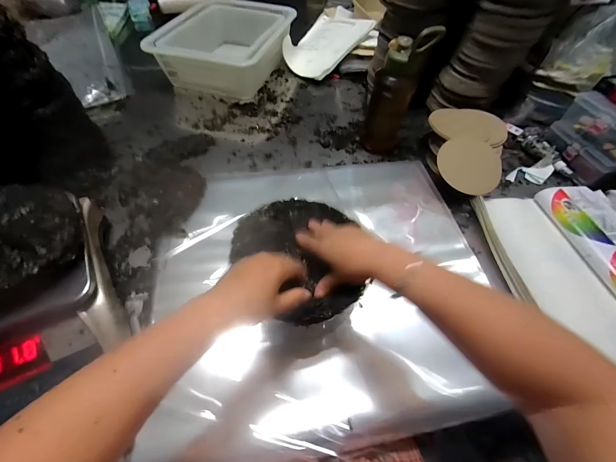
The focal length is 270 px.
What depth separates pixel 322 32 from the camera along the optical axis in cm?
100.3

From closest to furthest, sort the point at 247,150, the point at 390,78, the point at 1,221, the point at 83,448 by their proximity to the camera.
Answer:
the point at 83,448
the point at 1,221
the point at 390,78
the point at 247,150

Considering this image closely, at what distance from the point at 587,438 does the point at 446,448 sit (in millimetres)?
771

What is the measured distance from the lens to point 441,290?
29.2 centimetres

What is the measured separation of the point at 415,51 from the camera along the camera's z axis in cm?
51.5

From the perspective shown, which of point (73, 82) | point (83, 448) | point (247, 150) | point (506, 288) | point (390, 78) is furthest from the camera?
point (73, 82)

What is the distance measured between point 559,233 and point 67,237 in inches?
34.52

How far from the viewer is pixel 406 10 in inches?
26.39

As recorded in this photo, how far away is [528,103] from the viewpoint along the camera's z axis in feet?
2.260

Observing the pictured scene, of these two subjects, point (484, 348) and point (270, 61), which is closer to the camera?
point (484, 348)

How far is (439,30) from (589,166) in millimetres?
471

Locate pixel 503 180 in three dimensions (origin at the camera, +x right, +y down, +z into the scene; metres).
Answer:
(0.473, -0.121, 0.665)

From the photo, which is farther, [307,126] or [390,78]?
[307,126]

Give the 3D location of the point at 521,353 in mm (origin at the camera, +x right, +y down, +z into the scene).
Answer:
(182, 104, 234)

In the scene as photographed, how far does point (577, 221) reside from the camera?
0.553 metres

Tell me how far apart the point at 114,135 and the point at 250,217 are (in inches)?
21.94

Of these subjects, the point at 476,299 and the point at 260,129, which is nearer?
the point at 476,299

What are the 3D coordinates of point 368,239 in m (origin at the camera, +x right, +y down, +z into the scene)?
(0.079, 0.011, 0.357)

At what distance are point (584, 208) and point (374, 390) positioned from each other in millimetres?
580

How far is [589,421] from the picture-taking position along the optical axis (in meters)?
0.188

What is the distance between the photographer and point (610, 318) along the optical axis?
0.487m

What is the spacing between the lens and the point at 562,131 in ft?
2.169

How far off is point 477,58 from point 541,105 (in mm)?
204
